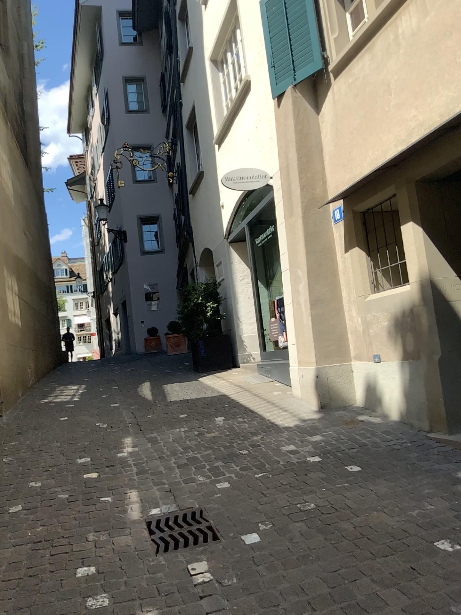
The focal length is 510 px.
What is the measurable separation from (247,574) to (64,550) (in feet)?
3.45

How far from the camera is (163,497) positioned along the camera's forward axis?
3475 mm

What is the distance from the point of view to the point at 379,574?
7.68 feet

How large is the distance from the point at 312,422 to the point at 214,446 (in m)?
1.07

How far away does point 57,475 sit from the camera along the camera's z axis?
13.1ft

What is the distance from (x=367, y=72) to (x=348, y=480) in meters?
3.74

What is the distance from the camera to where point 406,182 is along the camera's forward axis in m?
4.48

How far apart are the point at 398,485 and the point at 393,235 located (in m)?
2.40

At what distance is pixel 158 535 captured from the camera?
2.94 metres

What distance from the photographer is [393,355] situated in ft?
15.5

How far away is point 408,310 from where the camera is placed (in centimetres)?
448

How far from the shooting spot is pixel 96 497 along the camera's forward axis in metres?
3.54

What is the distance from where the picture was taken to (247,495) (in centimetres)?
339

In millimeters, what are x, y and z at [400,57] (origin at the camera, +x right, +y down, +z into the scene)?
(1448, -2117, 4371)

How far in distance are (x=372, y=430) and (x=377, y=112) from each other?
287cm

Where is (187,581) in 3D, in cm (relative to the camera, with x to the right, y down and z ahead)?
(-21, 133, 246)

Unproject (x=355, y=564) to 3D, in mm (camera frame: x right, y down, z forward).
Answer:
(591, 1233, 2439)
